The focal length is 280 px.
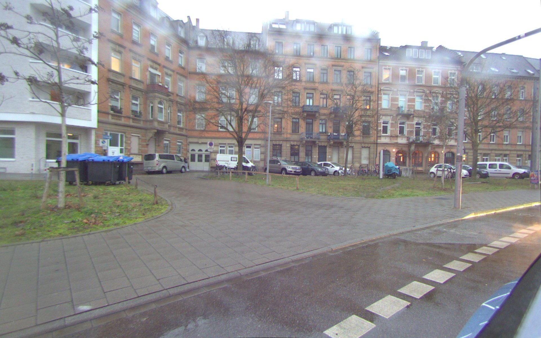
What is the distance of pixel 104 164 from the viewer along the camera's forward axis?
13.8 metres

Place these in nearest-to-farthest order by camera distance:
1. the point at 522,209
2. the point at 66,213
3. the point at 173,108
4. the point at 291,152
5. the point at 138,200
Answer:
1. the point at 66,213
2. the point at 138,200
3. the point at 522,209
4. the point at 173,108
5. the point at 291,152

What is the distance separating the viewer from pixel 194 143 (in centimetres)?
3730

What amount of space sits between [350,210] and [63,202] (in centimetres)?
856

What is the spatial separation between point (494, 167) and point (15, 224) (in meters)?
37.7

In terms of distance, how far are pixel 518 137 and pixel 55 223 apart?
2222 inches

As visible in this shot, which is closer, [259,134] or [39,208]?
[39,208]

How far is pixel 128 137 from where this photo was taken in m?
27.9

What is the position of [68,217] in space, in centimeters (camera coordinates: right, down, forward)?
(-463, 116, 651)

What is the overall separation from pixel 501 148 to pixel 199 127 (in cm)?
4463

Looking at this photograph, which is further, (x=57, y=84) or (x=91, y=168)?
(x=91, y=168)

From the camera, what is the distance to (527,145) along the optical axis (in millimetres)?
42664

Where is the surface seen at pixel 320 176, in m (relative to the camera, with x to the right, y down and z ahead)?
(4.58, 0.88, 23.93)

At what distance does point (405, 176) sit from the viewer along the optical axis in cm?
2661

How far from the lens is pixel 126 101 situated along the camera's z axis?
27584 mm

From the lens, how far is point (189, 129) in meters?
36.8

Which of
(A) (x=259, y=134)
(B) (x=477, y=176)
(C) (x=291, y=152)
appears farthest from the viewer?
(C) (x=291, y=152)

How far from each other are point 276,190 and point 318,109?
2720 centimetres

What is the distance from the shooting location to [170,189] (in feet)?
43.5

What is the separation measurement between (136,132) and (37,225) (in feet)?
82.3

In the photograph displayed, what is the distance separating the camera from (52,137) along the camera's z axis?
26.8 meters

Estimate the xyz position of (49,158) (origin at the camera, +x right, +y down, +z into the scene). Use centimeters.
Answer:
(-2079, -65, 2678)

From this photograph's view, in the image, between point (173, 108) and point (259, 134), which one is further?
point (259, 134)
